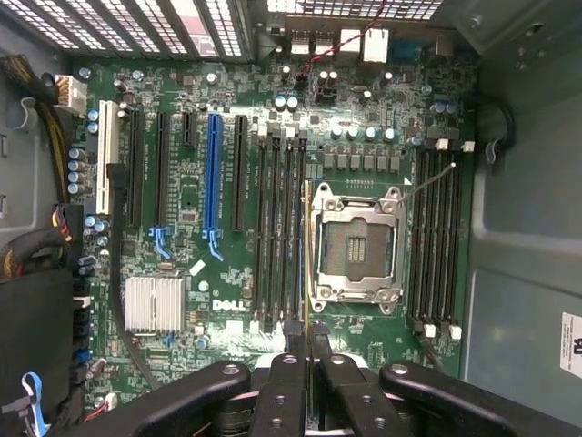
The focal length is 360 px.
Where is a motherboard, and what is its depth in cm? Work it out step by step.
Position in the image: (275, 207)
Edge pixels: (85, 233), (468, 223)
Size in the image = sqrt((468 - 85)^2 + (233 - 223)^2) = 383 px
Physical size: about 30.2 cm
Distance from the camera = focal length * physical size / size in the image = 360 * 30.2 / 383 = 28.4 cm
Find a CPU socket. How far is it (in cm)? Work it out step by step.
Position in the image: (356, 231)
Edge pixels: (354, 302), (358, 196)
Size in the image = sqrt((358 - 354)^2 + (302 - 196)^2) = 106 px
Physical size: about 8.3 cm
Distance from the camera = focal length * physical size / size in the image = 360 * 8.3 / 106 = 28.2 cm
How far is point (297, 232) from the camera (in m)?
0.28
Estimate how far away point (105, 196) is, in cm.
27.0
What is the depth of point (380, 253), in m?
0.28
